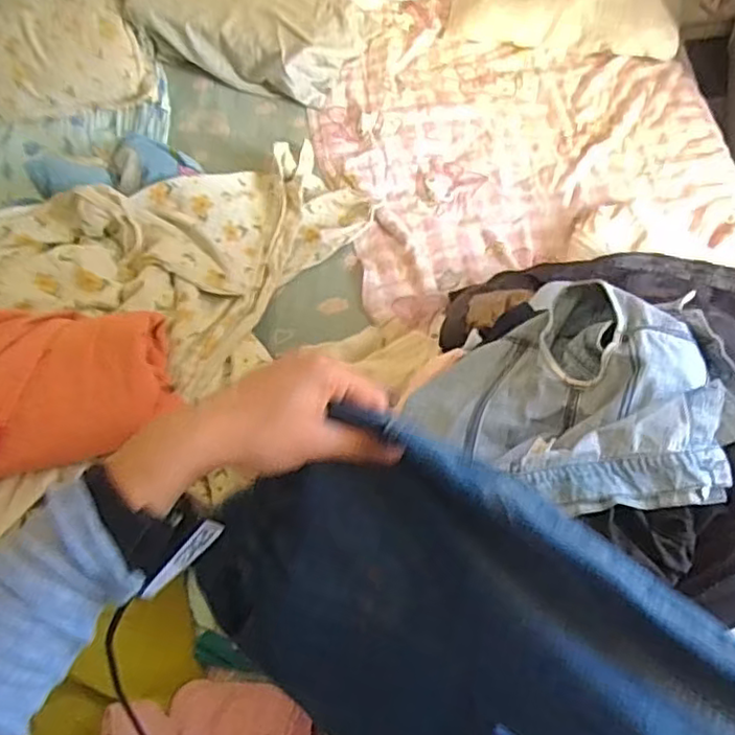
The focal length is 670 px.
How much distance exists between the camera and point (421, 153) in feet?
4.702

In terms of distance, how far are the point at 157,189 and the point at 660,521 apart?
3.472ft

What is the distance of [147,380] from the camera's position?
2.933 ft

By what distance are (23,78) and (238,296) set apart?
857 mm

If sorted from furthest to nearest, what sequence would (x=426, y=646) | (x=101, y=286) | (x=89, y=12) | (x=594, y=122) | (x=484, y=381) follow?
(x=89, y=12) → (x=594, y=122) → (x=101, y=286) → (x=484, y=381) → (x=426, y=646)

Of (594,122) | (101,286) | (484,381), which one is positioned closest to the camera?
(484,381)

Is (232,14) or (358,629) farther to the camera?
(232,14)

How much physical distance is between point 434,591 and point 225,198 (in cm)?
106.2

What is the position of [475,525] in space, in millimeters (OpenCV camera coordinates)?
(66, 97, 406)

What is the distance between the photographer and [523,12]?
1.580 m

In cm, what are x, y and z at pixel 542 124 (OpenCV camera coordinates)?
(36.9, -50.8, 146.7)

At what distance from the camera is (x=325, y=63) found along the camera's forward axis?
5.048 feet

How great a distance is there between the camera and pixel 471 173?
1.401 m

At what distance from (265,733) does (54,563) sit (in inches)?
22.77

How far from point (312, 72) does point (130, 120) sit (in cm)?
43.2

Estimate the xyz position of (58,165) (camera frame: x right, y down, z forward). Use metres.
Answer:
(-0.556, -0.359, 1.242)

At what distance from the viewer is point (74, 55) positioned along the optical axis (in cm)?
156.9

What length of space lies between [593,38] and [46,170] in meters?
1.171

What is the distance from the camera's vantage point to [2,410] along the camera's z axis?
88.4cm

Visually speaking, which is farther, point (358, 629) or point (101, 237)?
point (101, 237)

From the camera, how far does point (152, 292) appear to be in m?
1.092

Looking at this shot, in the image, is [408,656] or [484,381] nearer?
[408,656]

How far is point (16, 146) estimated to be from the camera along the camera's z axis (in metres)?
1.529
